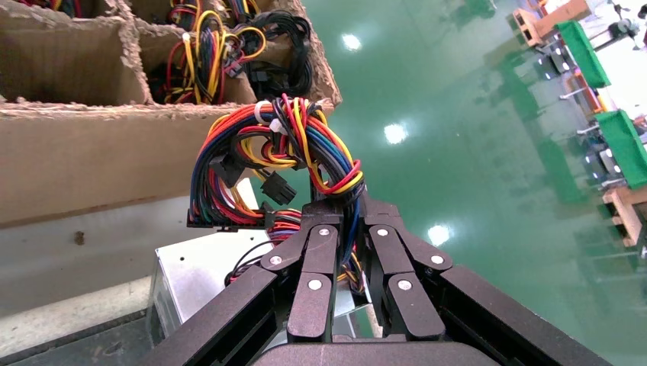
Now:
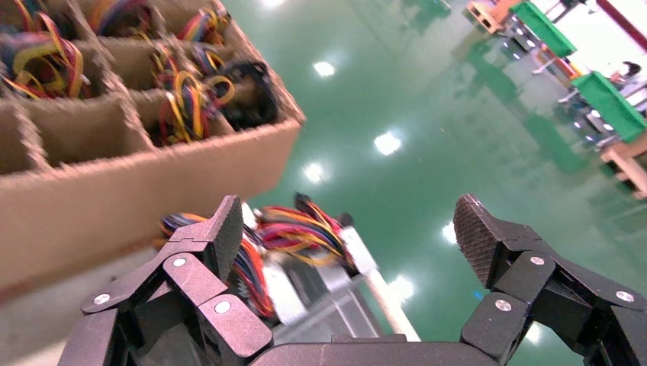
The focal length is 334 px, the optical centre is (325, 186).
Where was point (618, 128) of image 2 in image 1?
[626, 172]
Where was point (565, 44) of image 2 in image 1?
[600, 75]
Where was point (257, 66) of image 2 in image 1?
[299, 25]
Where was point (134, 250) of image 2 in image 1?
[110, 206]
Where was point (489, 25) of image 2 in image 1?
[530, 37]
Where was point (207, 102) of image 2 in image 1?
[231, 55]
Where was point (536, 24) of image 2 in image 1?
[578, 47]
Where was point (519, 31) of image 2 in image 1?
[558, 51]
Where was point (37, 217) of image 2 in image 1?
out of view
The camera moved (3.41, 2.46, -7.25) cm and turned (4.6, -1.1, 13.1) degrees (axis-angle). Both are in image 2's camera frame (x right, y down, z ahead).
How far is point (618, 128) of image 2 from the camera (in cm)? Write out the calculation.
Match in image 1: (626, 172)
Lens distortion: small
Corrected for the turn = (626, 172) rotated by (-4.6, 1.1, -13.1) degrees = (627, 129)
Shift in x = 627 - 618 = 9 px, too small to triangulate
Estimated depth: about 391.8 cm
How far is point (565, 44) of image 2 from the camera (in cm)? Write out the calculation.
Match in image 1: (600, 75)
Lens distortion: small
Corrected for the turn = (600, 75) rotated by (-4.6, 1.1, -13.1) degrees = (573, 44)
Shift in x = 573 - 565 = 8 px, too small to triangulate
Estimated depth: about 407.0 cm
